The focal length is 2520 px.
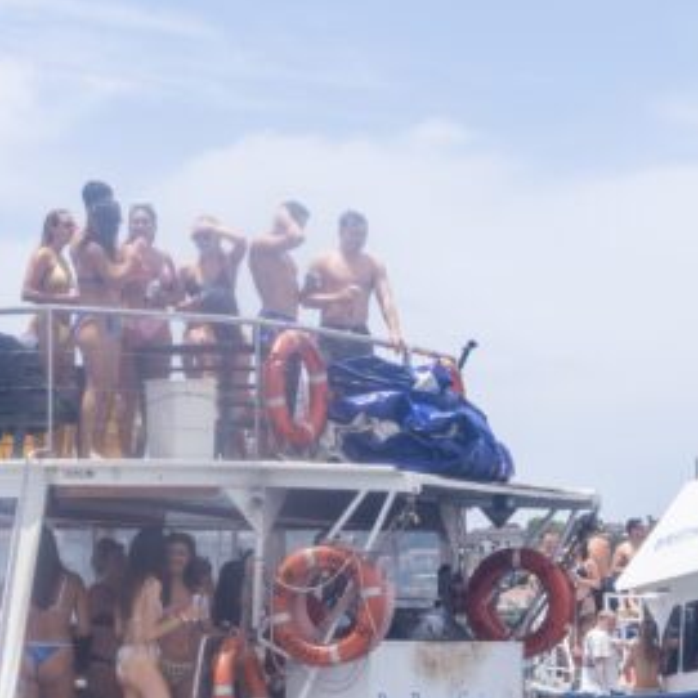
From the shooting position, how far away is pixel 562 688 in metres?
27.2

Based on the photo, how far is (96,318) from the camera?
52.4ft

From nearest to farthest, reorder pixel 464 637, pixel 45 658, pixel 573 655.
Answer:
pixel 45 658
pixel 464 637
pixel 573 655

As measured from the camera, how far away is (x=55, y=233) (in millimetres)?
16632

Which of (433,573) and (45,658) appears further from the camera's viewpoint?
(433,573)

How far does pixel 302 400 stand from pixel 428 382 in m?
1.38

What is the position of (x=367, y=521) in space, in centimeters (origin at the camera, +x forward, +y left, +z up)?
(1763, -13, -121)

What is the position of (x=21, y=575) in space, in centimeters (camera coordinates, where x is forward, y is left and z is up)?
(1559, 203, -141)

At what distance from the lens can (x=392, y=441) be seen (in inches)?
676

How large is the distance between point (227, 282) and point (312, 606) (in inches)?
92.9

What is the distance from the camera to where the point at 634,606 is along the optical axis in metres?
31.2

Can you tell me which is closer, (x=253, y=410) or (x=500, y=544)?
(x=253, y=410)

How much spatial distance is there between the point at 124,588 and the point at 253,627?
2.87 feet

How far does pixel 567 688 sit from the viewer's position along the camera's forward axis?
27334mm

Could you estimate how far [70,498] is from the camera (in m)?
16.0

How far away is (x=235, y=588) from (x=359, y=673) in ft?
3.27

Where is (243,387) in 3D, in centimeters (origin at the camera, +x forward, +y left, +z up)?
(1628, 68, -25)

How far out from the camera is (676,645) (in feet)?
91.0

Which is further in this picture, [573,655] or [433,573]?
[573,655]

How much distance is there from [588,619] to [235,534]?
1415 centimetres

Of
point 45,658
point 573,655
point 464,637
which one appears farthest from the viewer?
point 573,655

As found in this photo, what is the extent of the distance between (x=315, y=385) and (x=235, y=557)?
4.49 ft

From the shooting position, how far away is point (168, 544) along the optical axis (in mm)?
16321
